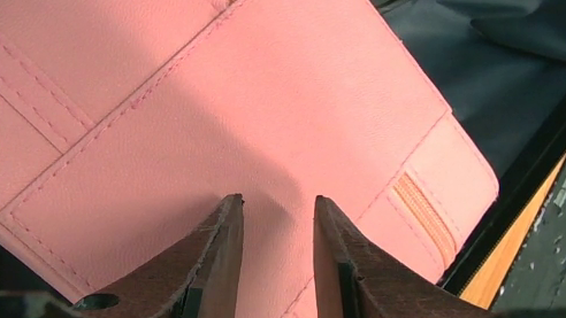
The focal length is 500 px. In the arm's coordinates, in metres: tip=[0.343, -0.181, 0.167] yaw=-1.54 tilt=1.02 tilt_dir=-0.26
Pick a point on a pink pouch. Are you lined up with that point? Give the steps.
Pink pouch: at (143, 78)
Spot straight below the gripper: (261, 204)
Error right in the picture ≈ -0.038 m
Error up in the picture ≈ 0.037 m
Picture right, in the arm's axes = (cos(yaw), sin(yaw)) = (cos(-1.54), sin(-1.54)) = (0.031, -1.000)
Picture up, in the arm's axes = (-sin(yaw), cos(yaw)) = (1.000, 0.031)
Move = error right · picture right + error up · picture up = -0.038 · (0.031, -1.000) + 0.037 · (1.000, 0.031) = (0.036, 0.039) m
New position = tip + move = (0.343, -0.181) + (0.036, 0.039) = (0.379, -0.142) m
Distance to move = √(0.036² + 0.039²) = 0.053 m
Lined up (within 0.02 m)? 0.053 ≥ 0.02, so no
